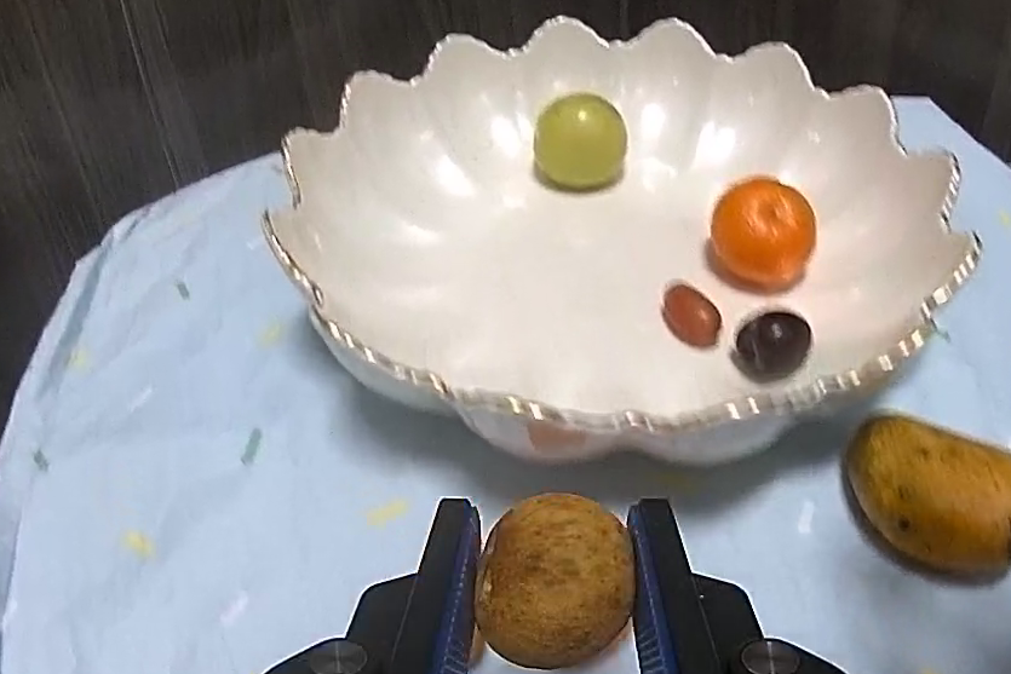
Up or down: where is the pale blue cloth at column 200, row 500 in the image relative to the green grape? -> Down.
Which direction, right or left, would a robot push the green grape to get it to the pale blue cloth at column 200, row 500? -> Left.
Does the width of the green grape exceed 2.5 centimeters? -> Yes.
